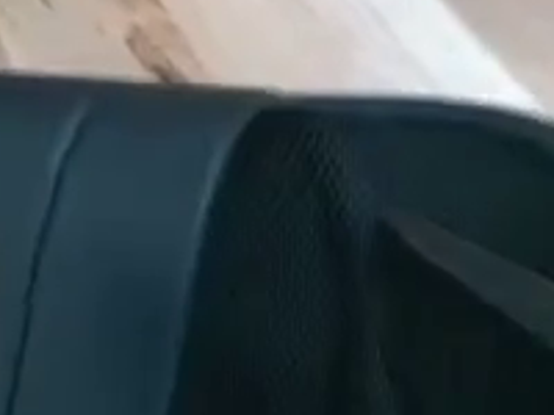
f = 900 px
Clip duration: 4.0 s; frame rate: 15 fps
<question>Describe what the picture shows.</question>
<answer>It is a blurry close view of a dark bluish-black object with a seam line, a finely textured part and a grey strip on the right, with a light wood-look surface behind it.</answer>
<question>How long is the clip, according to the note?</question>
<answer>4.0 seconds</answer>
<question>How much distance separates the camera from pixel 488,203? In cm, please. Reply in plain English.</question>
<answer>Approximately 12.7 cm.</answer>
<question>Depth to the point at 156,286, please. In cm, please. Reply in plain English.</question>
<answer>Depth: 12.4 cm.</answer>
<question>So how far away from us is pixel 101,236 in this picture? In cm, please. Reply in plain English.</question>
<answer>About 12.7 cm.</answer>
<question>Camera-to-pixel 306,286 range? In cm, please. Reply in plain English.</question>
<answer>Estimated at 13.6 cm.</answer>
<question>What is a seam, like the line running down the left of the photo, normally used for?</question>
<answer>A seam normally joins pieces of material together.</answer>
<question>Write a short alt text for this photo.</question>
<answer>Close-up of a dark item with a smooth panel and a textured section, against a pale wood-look surface.</answer>
